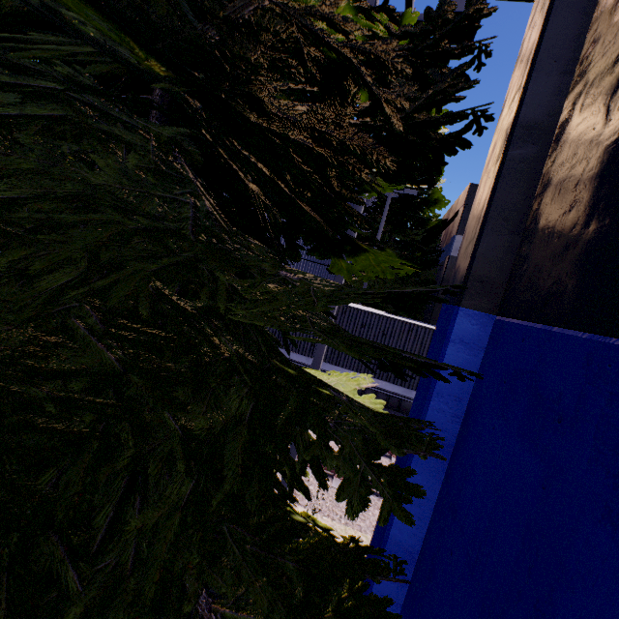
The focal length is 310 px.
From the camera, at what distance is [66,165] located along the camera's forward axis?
1805 millimetres

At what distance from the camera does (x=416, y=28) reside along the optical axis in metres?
2.41

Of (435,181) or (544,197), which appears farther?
(435,181)

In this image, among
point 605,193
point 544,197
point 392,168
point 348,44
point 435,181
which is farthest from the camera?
point 435,181

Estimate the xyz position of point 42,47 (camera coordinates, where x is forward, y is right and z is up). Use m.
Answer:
(2.02, -1.75, 1.71)

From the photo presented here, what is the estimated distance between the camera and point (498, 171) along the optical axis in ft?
13.1

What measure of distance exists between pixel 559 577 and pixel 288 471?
3441mm

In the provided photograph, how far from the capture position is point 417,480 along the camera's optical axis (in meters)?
4.38

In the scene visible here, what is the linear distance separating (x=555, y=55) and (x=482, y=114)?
2760mm

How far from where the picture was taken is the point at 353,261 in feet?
16.0

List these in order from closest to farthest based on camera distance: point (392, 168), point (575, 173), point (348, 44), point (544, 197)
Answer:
1. point (348, 44)
2. point (392, 168)
3. point (575, 173)
4. point (544, 197)

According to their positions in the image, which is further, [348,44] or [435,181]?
[435,181]

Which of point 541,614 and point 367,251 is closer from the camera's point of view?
point 541,614

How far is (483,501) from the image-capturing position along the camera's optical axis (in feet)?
10.0

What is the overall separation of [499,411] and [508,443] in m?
0.41

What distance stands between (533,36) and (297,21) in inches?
207

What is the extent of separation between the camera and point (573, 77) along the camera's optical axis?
374 centimetres

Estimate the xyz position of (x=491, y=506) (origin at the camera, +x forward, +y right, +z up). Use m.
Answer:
(2.88, 1.70, -1.83)

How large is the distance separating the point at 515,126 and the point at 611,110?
1.29 m

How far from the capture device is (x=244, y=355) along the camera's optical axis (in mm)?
2650

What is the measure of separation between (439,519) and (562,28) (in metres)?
6.28

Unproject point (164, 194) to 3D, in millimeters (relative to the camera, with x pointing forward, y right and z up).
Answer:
(2439, -1140, 903)

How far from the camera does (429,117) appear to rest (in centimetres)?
226
